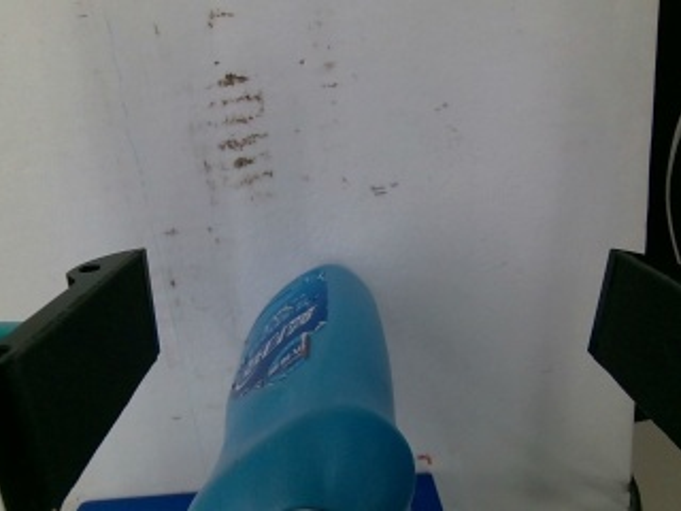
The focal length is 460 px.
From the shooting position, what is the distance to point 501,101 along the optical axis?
0.26 m

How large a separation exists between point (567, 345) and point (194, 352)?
242 mm

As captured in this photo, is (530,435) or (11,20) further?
(530,435)

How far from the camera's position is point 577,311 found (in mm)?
300

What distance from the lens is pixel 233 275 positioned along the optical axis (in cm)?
28.2

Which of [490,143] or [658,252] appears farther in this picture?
[658,252]

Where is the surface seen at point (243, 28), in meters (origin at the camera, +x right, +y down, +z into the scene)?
(-0.053, -0.123, 0.249)

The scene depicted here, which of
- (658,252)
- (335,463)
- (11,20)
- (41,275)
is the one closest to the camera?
(335,463)

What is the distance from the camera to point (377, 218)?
0.909 ft

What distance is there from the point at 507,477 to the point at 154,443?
0.807 ft

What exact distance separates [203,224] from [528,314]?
21.1 cm

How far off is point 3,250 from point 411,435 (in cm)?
28.4

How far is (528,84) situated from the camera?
26.3 cm

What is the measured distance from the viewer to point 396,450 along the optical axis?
5.31 inches

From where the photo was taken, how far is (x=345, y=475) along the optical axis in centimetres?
12.5

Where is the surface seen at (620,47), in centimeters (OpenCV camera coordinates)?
(15.7, -11.7, 26.0)

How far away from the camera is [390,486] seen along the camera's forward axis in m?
0.13

